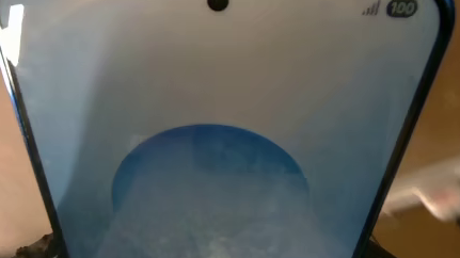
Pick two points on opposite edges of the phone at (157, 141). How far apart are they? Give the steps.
Real size ≈ 7.2 cm
Opposite edges: (25, 137), (402, 150)
Apparent size = √((402 - 25)² + (150 - 137)²) = 377 px
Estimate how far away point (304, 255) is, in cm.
8.0
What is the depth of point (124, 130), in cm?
6.5
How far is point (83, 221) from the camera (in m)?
0.076
